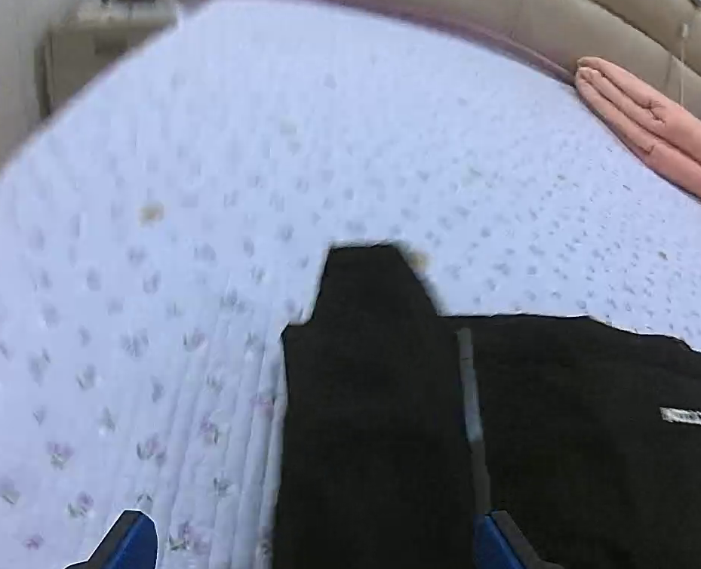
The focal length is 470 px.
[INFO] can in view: no
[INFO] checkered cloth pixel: not in the image
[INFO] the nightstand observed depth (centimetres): 124.0
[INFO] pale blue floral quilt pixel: (x=102, y=327)
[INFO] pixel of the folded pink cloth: (x=676, y=139)
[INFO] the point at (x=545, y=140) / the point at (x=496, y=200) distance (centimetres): 36.5
